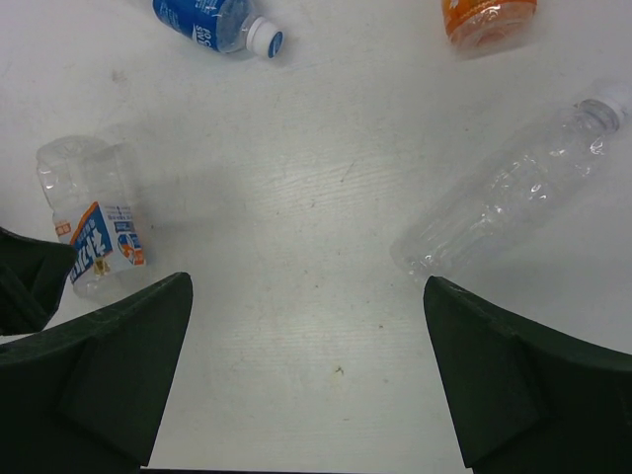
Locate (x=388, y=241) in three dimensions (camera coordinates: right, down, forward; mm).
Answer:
(69, 5, 362)

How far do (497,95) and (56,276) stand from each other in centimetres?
38.3

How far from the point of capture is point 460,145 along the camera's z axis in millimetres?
342

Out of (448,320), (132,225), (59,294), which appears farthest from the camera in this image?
(132,225)

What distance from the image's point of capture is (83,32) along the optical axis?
0.42 m

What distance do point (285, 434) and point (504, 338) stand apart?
367mm

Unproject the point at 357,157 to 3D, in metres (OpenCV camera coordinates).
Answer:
(0.041, -0.073, 0.364)

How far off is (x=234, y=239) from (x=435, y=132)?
219 mm

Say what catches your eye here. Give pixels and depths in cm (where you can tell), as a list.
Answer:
- unlabelled clear bottle (513, 193)
- blue-labelled bottle (212, 21): 33.1 cm
- labelled bottle (93, 232): 36.2 cm
- orange-filled bottle (490, 20): 28.5 cm

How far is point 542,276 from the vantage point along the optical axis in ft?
1.09

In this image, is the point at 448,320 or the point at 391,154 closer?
the point at 448,320

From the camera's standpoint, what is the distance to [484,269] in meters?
0.34

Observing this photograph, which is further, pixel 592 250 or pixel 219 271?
pixel 219 271

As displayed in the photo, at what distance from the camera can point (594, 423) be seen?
0.06 m

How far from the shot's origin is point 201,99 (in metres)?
0.40

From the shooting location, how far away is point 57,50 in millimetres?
434

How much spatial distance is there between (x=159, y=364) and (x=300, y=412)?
1.017 feet

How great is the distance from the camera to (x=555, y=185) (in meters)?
0.33
